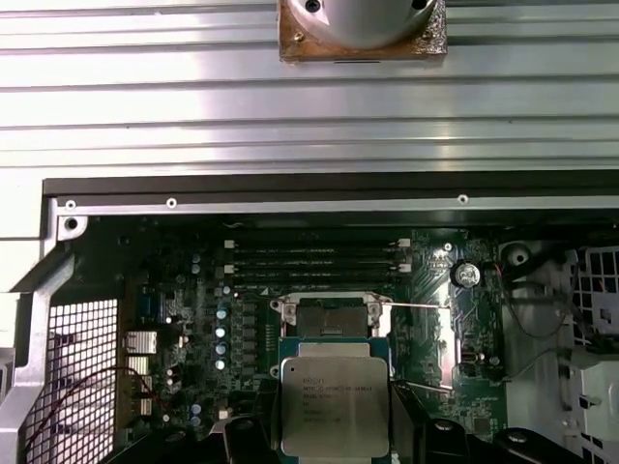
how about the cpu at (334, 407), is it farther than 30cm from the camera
nope
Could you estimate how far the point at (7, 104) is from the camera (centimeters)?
37.2cm
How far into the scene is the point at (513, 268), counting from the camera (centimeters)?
33.4cm
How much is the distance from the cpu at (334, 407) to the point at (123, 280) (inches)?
8.6in
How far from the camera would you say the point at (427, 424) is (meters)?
0.106m
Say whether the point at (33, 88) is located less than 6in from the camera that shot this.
nope
